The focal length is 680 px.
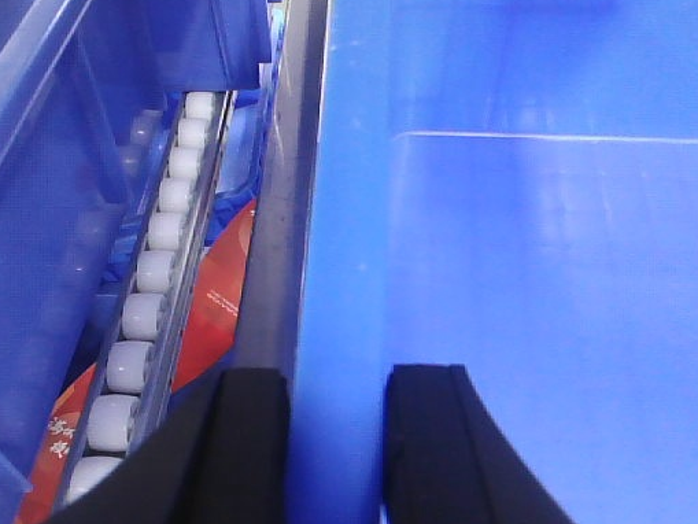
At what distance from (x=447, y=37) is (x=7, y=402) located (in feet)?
0.847

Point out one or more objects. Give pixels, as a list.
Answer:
- red pack (222,298)

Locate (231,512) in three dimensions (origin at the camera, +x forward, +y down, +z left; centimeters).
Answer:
(8.0, 2.9, 1.4)

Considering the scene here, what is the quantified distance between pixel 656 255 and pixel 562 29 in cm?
11.3

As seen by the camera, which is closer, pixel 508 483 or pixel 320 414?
pixel 508 483

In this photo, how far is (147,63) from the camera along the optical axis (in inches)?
18.63

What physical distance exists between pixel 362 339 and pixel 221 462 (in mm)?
44

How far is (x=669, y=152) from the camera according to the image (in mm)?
347

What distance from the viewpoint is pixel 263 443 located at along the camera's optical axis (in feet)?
0.306

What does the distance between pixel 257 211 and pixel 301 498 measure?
0.267 meters

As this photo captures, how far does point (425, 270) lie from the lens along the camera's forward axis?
317 millimetres

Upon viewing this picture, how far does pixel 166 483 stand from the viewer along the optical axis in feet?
0.261

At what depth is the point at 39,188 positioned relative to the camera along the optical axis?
0.319 metres

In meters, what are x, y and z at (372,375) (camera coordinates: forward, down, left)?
(0.120, 0.020, -0.004)

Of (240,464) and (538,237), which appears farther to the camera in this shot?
(538,237)

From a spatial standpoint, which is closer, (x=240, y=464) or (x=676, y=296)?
(x=240, y=464)

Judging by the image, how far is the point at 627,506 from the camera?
259mm

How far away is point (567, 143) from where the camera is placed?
0.350 meters
